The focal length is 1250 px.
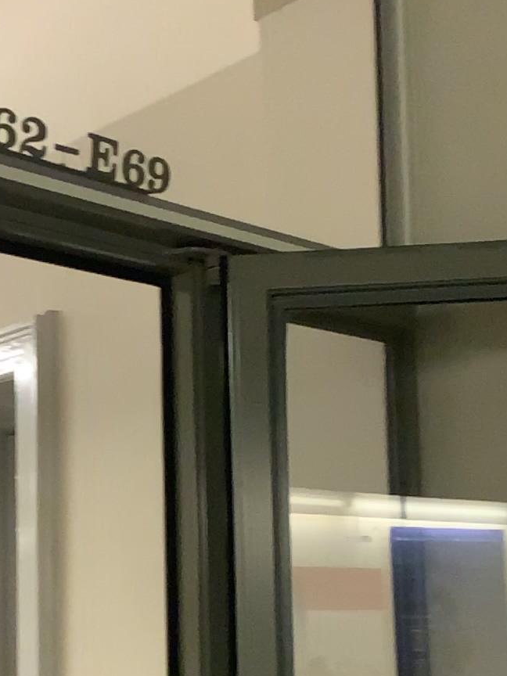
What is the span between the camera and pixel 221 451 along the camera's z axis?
1.64 metres

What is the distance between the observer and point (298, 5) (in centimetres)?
239

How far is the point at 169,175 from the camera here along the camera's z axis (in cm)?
328

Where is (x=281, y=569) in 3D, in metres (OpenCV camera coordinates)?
(0.04, 0.29, 1.55)

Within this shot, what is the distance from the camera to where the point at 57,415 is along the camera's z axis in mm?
3556

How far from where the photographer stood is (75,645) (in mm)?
3359

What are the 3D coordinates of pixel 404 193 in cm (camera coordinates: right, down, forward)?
(25, -24, 218)

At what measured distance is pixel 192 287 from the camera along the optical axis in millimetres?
1744

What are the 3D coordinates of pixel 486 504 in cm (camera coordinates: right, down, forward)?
(37, 26, 199)

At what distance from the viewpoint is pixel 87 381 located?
349cm

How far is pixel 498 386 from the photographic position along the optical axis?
6.65ft

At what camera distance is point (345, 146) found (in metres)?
2.24
